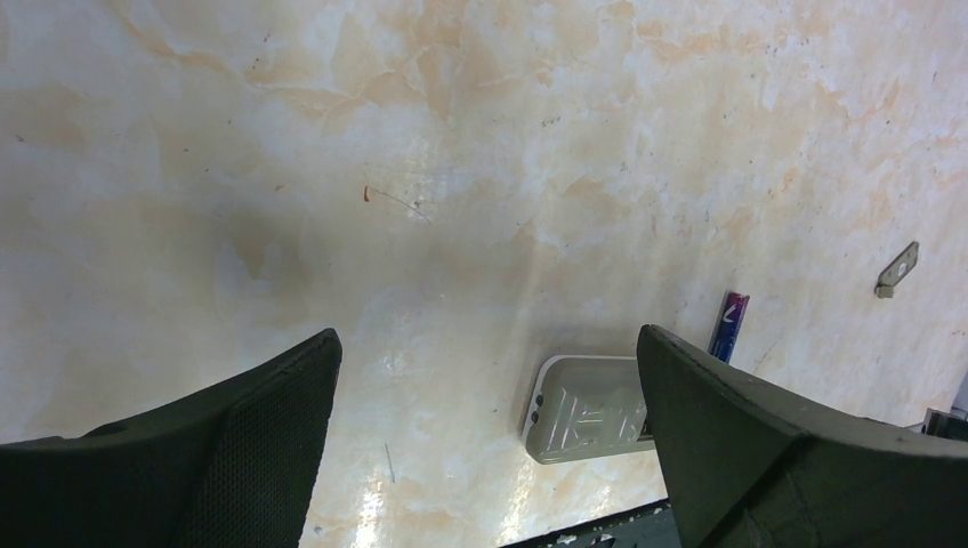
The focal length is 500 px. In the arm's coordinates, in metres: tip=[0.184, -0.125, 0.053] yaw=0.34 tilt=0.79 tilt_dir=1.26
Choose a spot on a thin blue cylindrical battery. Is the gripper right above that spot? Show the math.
Thin blue cylindrical battery: at (734, 307)
Where the gripper would land: (432, 299)
Gap right in the picture ≈ 0.183 m
Gap up in the picture ≈ -0.033 m
Picture right, in the arm's axes = (cos(yaw), sin(yaw)) = (cos(0.34), sin(0.34)) = (0.943, 0.333)
Picture up, in the arm's axes = (-sin(yaw), cos(yaw)) = (-0.333, 0.943)
Move = gap right * picture right + gap up * picture up = 0.183 * (0.943, 0.333) + (-0.033) * (-0.333, 0.943) = (0.184, 0.030) m
Target = tip + move = (0.184, -0.125) + (0.184, 0.030) = (0.368, -0.095) m
Distance to move = sqrt(0.184^2 + 0.030^2) = 0.186 m
Lined up (within 0.02 m)? 0.186 >= 0.02, so no
